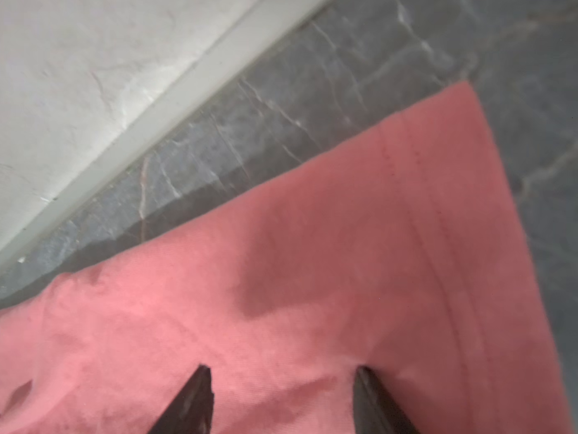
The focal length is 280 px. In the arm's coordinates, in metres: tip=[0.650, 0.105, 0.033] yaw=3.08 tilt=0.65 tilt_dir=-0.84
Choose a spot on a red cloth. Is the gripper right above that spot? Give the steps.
Red cloth: at (366, 260)
Where the gripper would land: (291, 368)
Gap right in the image ≈ 0.027 m
Gap up in the image ≈ 0.039 m
Image right, in the arm's axes = (cos(yaw), sin(yaw)) = (cos(3.08), sin(3.08)) = (-0.998, 0.062)
Image up, in the arm's axes = (-sin(yaw), cos(yaw)) = (-0.062, -0.998)
Move = gap right × image right + gap up × image up = 0.027 × (-0.998, 0.062) + 0.039 × (-0.062, -0.998) = (-0.029, -0.037) m
Target = tip + move = (0.650, 0.105) + (-0.029, -0.037) = (0.621, 0.068) m
Length of the move = √((-0.029)² + (-0.037)²) = 0.047 m
Lined up (within 0.02 m)? 0.047 ≥ 0.02, so no
